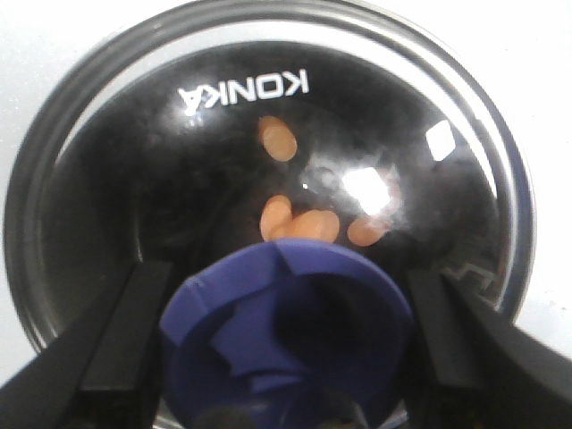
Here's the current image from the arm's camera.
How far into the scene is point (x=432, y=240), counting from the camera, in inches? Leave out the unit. 9.5
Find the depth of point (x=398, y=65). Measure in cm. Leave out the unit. 23.6
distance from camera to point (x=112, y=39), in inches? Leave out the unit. 8.7
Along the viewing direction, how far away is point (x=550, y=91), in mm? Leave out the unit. 242
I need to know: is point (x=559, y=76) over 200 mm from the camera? Yes.
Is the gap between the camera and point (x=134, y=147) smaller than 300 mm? Yes.
